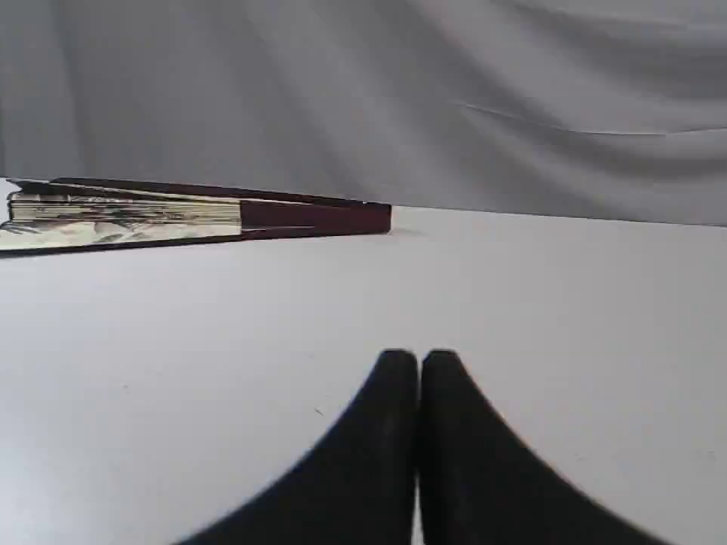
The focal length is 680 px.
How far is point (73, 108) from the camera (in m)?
1.311
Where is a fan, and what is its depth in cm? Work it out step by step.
Location: (177, 216)
Opposite edges: (8, 218), (377, 203)
Span in pixels = √((377 - 8)² + (218 - 203)²) = 369 px
Actual span ≈ 32.4 cm
Distance from the camera = focal length × actual span / span in pixels = 680 × 32.4 / 369 = 59.7 cm
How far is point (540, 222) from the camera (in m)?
0.668
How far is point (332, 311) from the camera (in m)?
0.503
